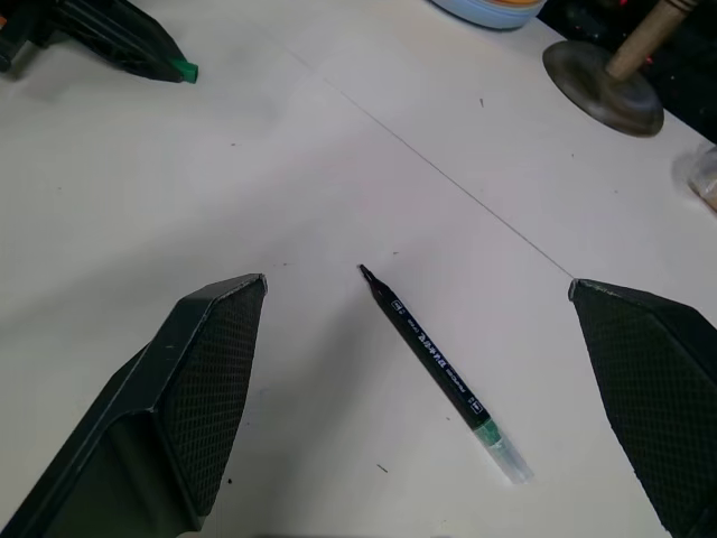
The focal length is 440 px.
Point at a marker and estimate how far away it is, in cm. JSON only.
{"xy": [431, 363], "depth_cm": 22.8}
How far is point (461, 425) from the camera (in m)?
0.224
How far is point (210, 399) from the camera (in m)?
0.071
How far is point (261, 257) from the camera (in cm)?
24.0
